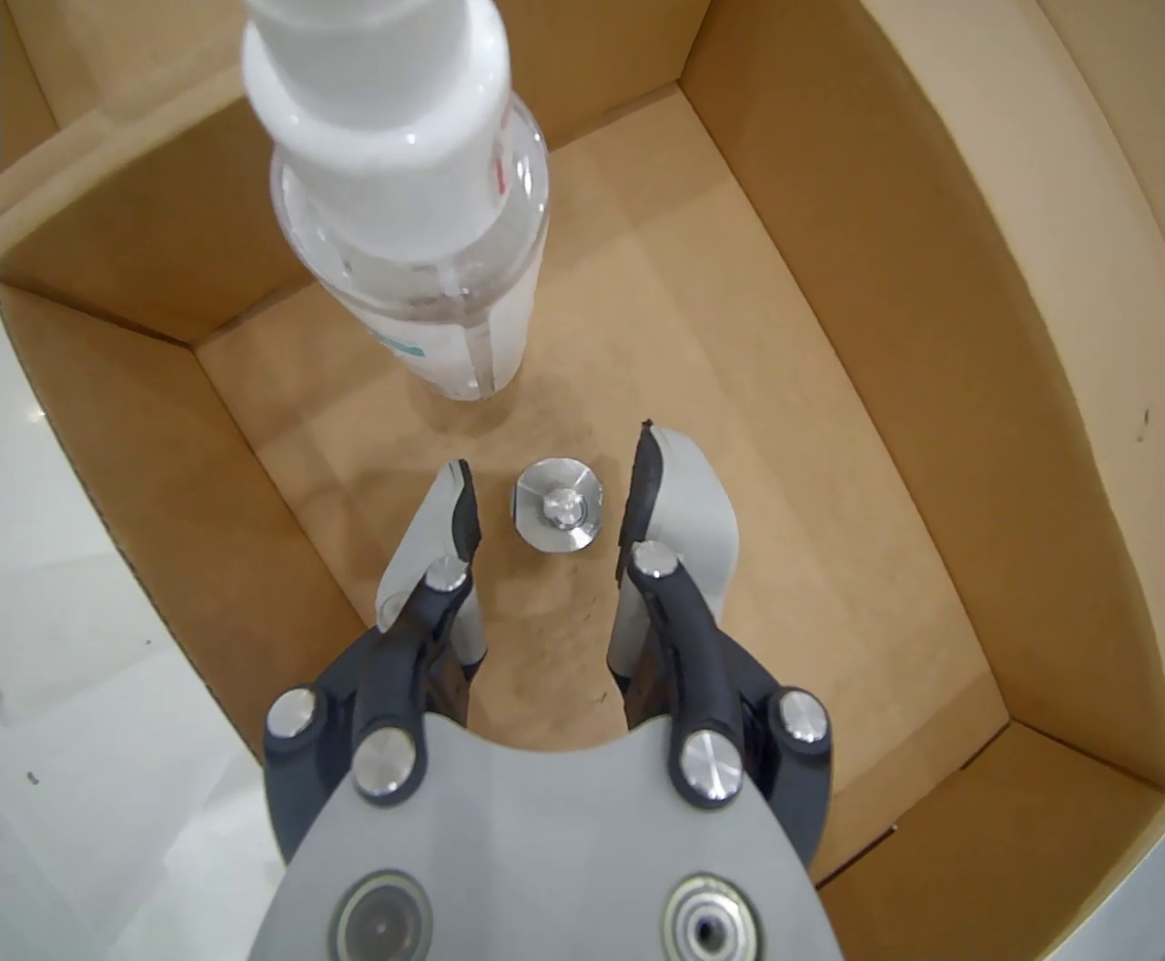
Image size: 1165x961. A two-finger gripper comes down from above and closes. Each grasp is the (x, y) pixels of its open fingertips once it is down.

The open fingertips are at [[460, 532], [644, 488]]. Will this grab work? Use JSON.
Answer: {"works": true}

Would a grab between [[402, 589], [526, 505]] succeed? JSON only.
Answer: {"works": false, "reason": "finger_hits_object"}

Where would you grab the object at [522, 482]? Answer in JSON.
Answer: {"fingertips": [[491, 538], [611, 456]]}

